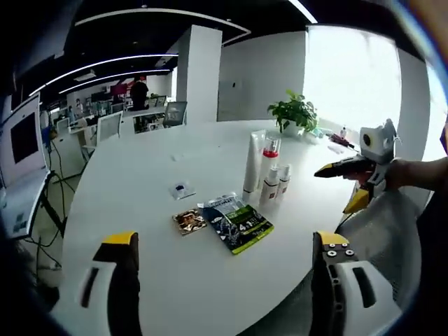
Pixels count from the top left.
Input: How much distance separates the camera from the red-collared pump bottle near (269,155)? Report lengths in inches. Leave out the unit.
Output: 14.0
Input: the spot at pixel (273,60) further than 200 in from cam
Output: no
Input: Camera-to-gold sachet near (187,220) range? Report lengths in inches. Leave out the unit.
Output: 12.2
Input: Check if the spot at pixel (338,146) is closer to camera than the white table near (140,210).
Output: no
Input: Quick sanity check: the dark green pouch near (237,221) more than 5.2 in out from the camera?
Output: yes
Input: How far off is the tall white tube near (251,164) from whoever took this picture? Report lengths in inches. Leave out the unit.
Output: 13.0
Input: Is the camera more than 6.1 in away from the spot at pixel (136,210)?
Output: yes
